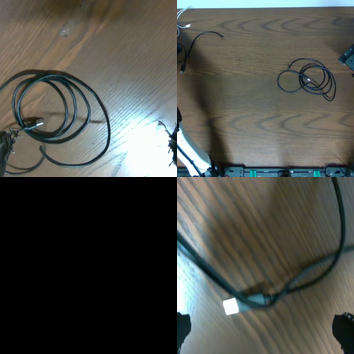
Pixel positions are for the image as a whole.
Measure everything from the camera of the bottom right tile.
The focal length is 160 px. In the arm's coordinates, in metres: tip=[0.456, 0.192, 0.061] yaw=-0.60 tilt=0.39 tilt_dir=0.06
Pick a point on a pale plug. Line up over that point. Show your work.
Pale plug: at (231, 306)
Where the gripper would land: (240, 285)
Offset right in the picture ≈ -0.010 m
Offset up in the picture ≈ -0.020 m
Picture right, in the arm's axes = (cos(yaw), sin(yaw)) = (cos(-0.60), sin(-0.60)) = (0.825, -0.565)
Picture up, in the arm's axes = (-sin(yaw), cos(yaw)) = (0.565, 0.825)
Move = offset right × picture right + offset up × picture up = -0.010 × (0.825, -0.565) + (-0.020) × (0.565, 0.825) = (-0.020, -0.011) m
Target = tip + move = (0.456, 0.192) + (-0.020, -0.011) = (0.436, 0.181) m
Length of the move = √((-0.020)² + (-0.011)²) = 0.023 m
Lined up to begin with (within 0.02 m)? 0.023 ≥ 0.02, so no
